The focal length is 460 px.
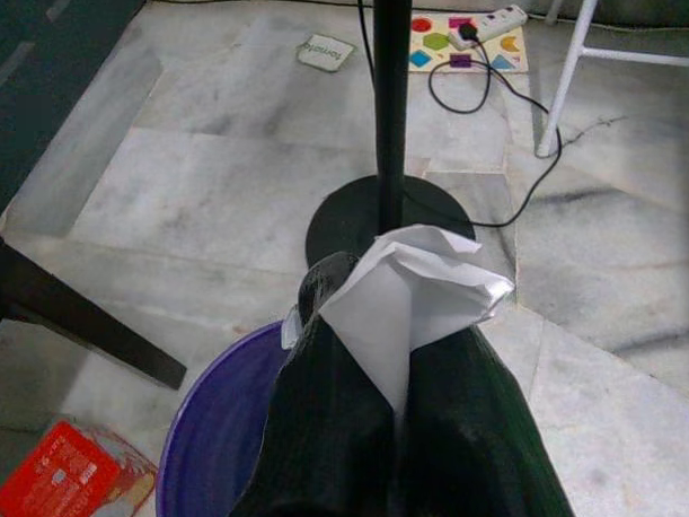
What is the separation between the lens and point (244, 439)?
19.34 inches

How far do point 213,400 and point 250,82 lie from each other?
769mm

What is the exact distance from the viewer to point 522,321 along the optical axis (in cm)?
71.7

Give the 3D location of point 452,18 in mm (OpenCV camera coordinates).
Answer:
(246, -545, 1040)

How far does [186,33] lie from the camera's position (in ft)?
3.560

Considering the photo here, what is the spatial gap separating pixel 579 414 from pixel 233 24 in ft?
3.514

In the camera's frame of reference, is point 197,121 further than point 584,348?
Yes

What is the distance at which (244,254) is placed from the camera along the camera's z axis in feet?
2.642

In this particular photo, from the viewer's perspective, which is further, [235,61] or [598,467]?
[235,61]

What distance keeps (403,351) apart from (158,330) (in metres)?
0.766

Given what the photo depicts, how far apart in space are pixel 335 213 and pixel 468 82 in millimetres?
417

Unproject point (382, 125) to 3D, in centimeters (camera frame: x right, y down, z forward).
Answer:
(4.6, -15.8, 54.8)

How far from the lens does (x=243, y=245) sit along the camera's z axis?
81.4 cm

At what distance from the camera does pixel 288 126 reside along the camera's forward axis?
0.929 meters

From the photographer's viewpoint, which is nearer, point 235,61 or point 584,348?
point 584,348

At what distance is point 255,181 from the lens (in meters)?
0.875

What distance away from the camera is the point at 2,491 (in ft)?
1.795

